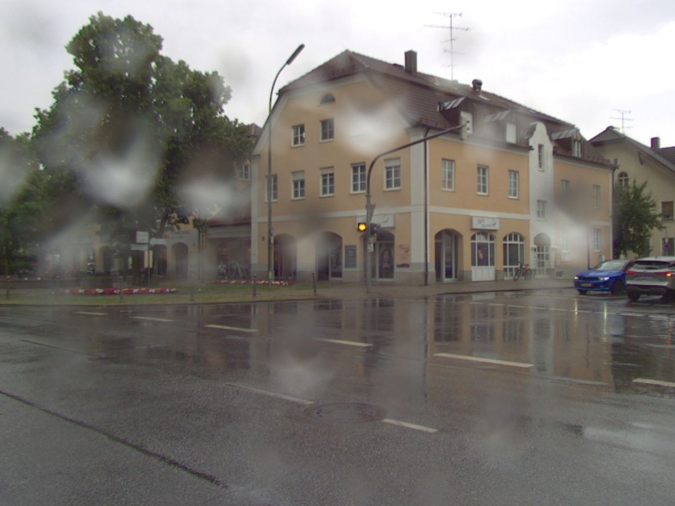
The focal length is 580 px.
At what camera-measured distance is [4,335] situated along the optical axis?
462 inches

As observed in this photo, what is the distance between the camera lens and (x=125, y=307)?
69.4ft

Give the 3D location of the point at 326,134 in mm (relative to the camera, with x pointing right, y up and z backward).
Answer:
(-605, 6678, -33806)

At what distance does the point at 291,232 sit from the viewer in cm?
3511

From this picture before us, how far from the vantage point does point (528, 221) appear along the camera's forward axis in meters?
35.6

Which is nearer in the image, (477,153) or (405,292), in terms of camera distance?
(405,292)

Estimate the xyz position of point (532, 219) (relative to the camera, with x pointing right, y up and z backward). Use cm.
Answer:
(1211, 197, -3576)

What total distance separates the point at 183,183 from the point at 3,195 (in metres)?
19.0

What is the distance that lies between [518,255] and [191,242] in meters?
22.5

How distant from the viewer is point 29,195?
40788mm

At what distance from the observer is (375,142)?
3140 cm

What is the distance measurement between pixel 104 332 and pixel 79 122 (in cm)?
1852

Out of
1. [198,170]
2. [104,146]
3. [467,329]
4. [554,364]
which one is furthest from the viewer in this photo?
[554,364]

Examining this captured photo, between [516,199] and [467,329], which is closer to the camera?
[467,329]

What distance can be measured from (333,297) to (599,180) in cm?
2613

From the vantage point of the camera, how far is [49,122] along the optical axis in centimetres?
3047

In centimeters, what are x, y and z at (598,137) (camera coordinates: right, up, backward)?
(2611, 1118, -5724)

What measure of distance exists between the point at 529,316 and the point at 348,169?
46.8 feet

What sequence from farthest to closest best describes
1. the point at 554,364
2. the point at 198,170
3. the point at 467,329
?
the point at 554,364
the point at 467,329
the point at 198,170

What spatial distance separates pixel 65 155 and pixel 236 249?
17.1 metres

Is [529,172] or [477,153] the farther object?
[529,172]

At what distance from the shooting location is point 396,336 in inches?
1188

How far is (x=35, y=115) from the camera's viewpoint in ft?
97.3
